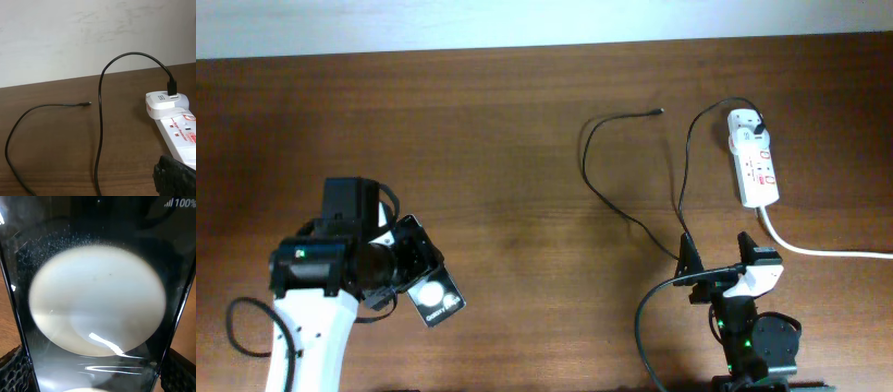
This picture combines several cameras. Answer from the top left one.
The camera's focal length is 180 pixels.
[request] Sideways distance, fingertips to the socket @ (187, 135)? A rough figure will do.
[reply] 0.18 meters to the right or so.
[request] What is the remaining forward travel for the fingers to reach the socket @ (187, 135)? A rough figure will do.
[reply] About 0.16 meters along the axis.
